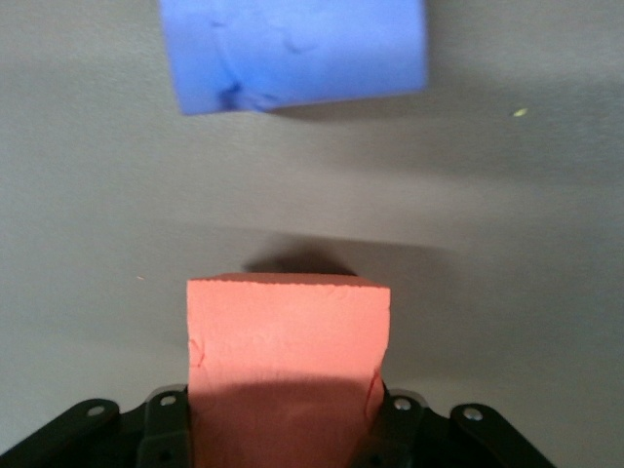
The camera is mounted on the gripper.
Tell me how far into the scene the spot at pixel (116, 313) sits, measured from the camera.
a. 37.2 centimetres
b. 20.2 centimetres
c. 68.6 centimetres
b
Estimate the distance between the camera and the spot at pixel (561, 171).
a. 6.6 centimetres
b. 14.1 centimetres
b
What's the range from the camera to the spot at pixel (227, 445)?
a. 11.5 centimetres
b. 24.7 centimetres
a
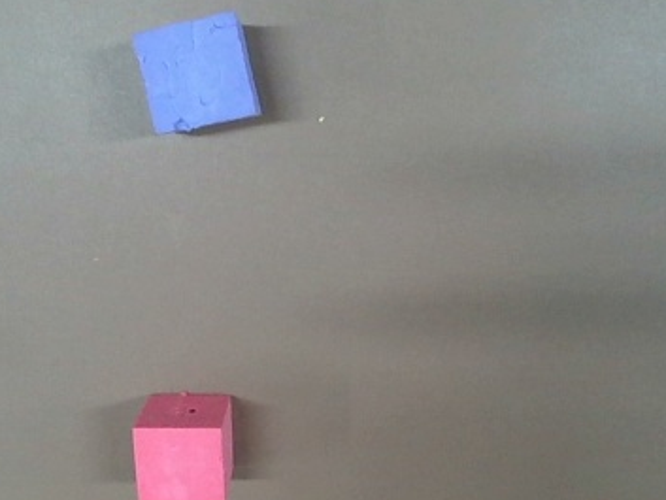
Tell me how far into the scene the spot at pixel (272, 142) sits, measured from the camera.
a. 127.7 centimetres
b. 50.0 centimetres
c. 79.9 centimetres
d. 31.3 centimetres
b
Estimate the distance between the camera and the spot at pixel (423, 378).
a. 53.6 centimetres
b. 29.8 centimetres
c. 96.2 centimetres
a
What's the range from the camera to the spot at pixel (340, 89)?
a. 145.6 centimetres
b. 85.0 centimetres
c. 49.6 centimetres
c
